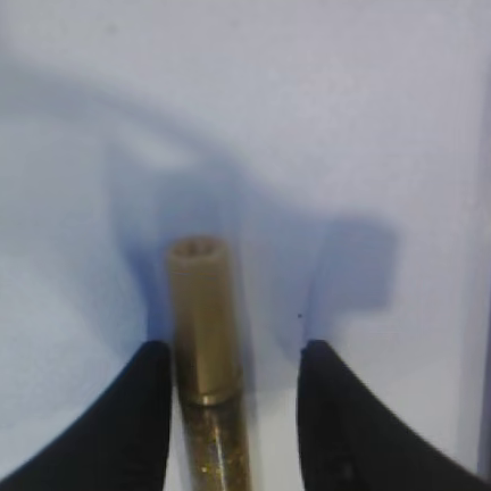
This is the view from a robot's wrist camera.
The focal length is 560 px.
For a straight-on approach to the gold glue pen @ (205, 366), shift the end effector 0.3 inches to the left and 0.3 inches up.
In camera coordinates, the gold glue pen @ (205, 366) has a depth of 4.4 inches.
